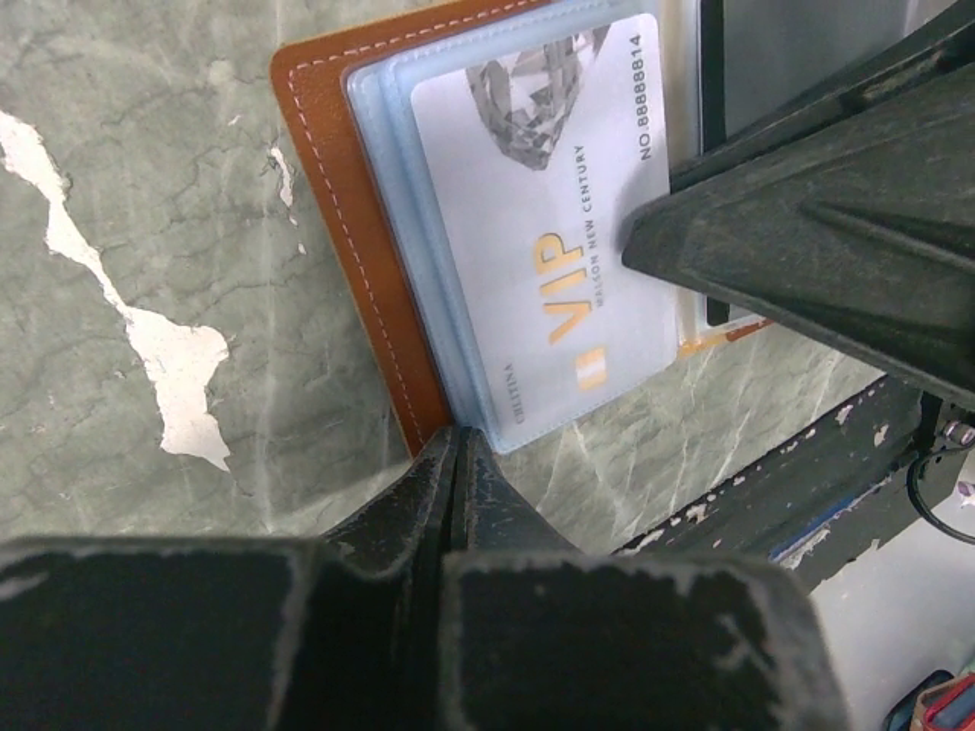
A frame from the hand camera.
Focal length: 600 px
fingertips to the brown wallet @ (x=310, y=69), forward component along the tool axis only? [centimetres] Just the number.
2.4
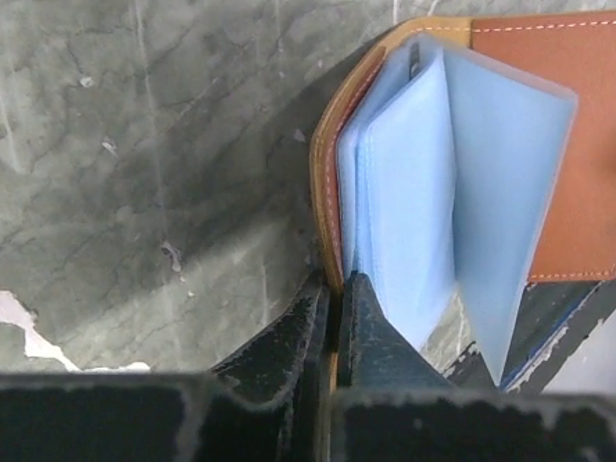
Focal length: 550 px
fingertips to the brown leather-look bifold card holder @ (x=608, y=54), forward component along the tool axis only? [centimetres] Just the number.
5.9
